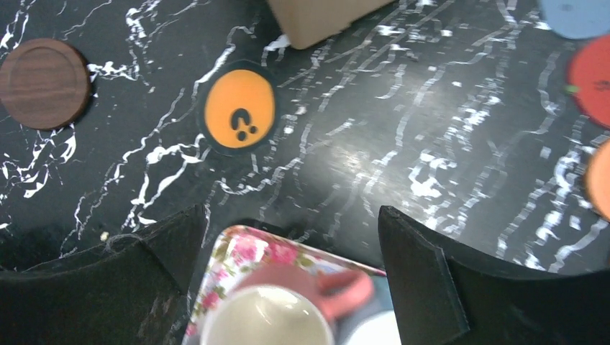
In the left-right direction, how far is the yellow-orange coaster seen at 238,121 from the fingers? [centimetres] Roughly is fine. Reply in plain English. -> In the left-right direction, the yellow-orange coaster seen at 238,121 is displaced from the claw by 5 cm to the left.
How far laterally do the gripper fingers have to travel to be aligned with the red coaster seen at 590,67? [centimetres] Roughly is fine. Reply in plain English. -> To be in line with the red coaster seen at 590,67, the fingertips should slide 27 cm to the right.
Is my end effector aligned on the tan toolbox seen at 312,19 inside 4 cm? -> yep
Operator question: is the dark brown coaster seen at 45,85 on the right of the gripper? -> nope
